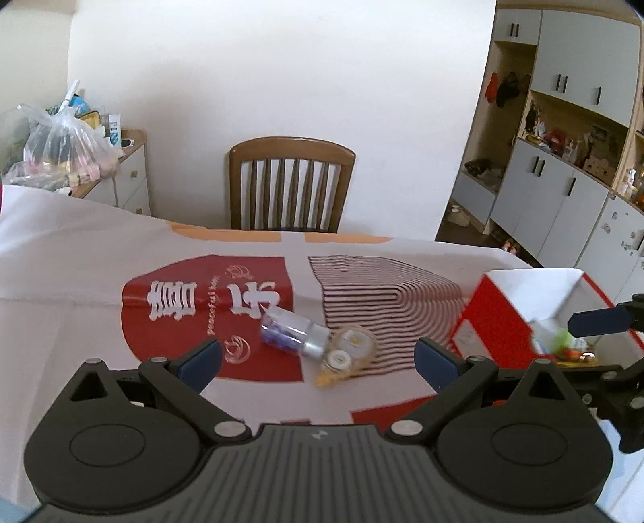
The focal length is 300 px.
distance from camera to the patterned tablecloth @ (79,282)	0.32m
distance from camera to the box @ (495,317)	0.28m
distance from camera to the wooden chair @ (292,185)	1.10m
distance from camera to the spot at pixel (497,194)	2.28m
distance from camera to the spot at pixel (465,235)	2.44m
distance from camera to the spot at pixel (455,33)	0.82m
